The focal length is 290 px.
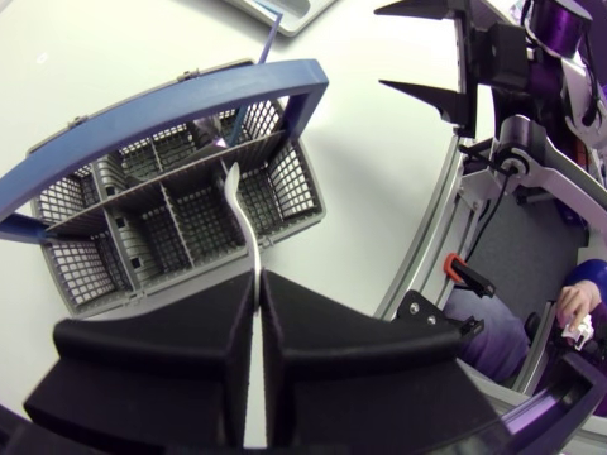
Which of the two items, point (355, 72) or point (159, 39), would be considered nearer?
point (159, 39)

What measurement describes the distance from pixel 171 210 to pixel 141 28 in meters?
0.302

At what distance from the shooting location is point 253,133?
269 millimetres

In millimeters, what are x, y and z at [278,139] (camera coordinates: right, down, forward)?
(-20, -74, 232)

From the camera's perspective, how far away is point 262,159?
28.2 centimetres

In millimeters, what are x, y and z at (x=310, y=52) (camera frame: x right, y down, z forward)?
(19, -252, 361)

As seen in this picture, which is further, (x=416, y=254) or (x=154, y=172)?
(x=416, y=254)

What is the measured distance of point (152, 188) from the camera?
20.5 cm

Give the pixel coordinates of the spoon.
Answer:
[247, 228]

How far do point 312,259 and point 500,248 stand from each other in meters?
1.605

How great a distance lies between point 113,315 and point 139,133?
0.268 meters

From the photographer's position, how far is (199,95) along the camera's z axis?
0.343ft

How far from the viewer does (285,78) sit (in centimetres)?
12.2

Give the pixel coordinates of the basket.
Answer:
(144, 228)

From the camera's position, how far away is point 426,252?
1.153 ft

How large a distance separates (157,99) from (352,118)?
0.318m

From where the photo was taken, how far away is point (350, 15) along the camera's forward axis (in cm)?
39.1

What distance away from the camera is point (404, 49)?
0.419 metres

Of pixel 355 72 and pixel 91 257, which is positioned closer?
pixel 91 257
